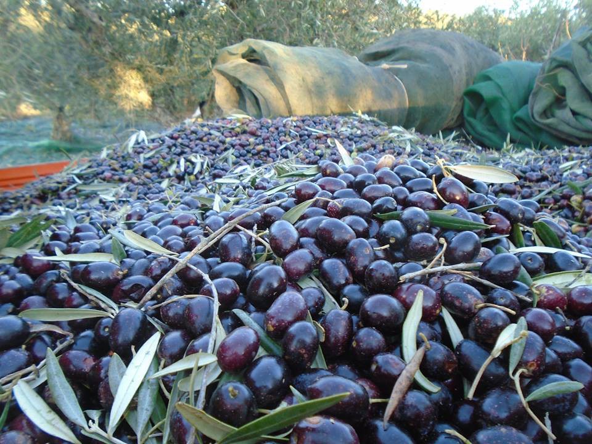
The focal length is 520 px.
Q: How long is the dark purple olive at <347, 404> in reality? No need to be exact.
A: 1 inch
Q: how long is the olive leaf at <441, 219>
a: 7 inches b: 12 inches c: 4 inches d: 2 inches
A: d
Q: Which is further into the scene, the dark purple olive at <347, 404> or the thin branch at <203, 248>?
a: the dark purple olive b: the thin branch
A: b
